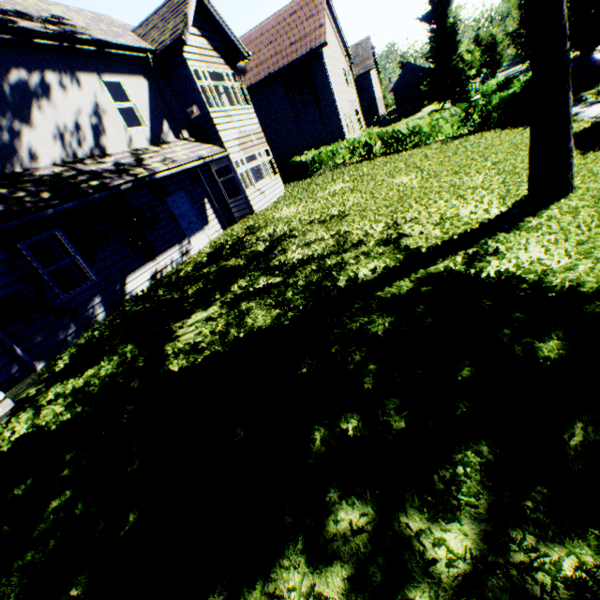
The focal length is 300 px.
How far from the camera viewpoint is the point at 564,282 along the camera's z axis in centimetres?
420

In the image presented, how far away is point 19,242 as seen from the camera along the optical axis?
22.8ft

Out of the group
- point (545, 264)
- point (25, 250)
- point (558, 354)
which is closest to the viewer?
point (558, 354)

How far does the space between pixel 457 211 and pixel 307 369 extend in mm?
6122

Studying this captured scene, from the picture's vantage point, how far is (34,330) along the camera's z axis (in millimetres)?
6930

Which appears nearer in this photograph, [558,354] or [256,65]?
[558,354]

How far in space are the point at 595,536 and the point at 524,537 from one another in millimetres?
462

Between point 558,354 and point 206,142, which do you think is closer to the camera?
point 558,354

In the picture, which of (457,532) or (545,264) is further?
(545,264)

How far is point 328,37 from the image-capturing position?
22.8 m

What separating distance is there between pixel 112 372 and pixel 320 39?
80.0 feet

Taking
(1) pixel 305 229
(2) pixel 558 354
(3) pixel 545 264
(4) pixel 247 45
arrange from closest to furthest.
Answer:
(2) pixel 558 354
(3) pixel 545 264
(1) pixel 305 229
(4) pixel 247 45

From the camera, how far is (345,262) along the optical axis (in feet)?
21.4

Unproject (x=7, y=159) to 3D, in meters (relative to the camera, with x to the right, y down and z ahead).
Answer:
(-6.81, -3.27, 7.00)

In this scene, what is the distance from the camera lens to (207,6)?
12336 mm

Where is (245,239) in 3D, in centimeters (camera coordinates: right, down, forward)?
(-196, -216, 1073)

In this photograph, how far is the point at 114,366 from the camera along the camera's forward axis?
19.0 ft

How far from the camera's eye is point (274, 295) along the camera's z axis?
245 inches

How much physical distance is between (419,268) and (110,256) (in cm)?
844

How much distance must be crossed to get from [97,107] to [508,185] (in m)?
12.3

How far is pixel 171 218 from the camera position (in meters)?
11.0

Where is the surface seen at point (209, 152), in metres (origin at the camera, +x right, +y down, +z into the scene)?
(-3.56, -5.82, 11.82)

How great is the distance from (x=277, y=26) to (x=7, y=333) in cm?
2799
